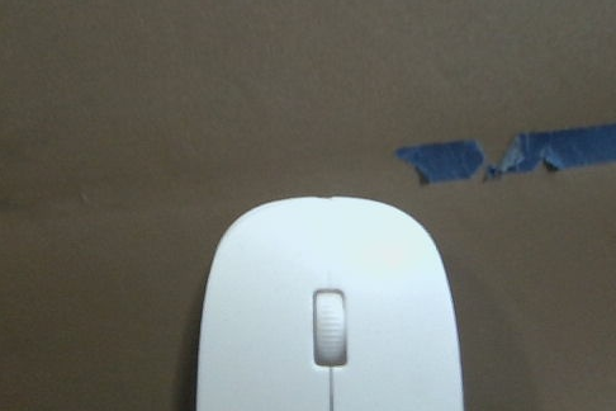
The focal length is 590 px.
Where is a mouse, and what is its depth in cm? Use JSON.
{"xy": [330, 338], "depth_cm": 13.0}
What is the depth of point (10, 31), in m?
0.154
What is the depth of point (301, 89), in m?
0.153
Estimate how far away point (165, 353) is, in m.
0.151
